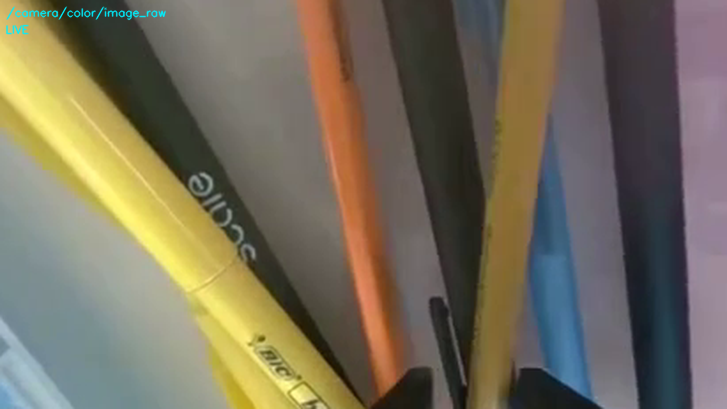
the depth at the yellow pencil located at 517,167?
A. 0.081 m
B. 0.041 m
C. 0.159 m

A

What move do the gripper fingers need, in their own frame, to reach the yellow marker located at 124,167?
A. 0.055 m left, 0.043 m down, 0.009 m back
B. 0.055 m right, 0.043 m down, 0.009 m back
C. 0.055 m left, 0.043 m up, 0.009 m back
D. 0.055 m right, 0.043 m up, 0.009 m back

C

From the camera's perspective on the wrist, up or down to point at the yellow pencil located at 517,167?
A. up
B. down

A

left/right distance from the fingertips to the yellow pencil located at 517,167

0.003 m right

